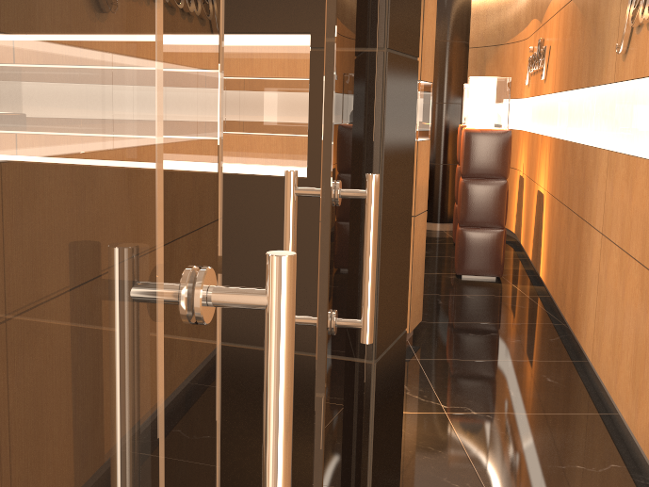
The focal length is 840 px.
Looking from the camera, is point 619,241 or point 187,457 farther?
point 619,241

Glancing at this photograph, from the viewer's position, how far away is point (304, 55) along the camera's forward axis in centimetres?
234

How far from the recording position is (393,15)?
2288 mm

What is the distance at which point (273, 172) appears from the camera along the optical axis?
2.42 meters

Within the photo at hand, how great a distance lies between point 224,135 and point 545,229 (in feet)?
19.3

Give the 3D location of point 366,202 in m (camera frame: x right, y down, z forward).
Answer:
(0.08, -0.07, 1.52)

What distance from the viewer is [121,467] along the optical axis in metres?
0.52

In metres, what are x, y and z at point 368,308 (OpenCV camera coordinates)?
(0.08, 0.12, 1.55)

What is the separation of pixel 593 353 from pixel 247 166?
3.49 m

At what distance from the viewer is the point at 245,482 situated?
2.59 meters

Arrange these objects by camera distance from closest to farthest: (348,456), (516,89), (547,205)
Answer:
(348,456) < (547,205) < (516,89)

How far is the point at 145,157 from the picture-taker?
535mm

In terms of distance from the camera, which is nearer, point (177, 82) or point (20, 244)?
point (20, 244)

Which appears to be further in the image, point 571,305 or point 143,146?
point 571,305

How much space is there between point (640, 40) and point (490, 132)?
12.3ft

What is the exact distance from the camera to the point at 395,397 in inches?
105

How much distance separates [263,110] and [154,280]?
188cm

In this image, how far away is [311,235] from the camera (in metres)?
2.40

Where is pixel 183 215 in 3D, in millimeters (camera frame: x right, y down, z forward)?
(-105, -21, 620)

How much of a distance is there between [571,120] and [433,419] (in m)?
3.18

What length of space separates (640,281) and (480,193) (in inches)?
163

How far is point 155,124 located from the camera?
0.55 meters

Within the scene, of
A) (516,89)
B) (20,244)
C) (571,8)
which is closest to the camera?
(20,244)
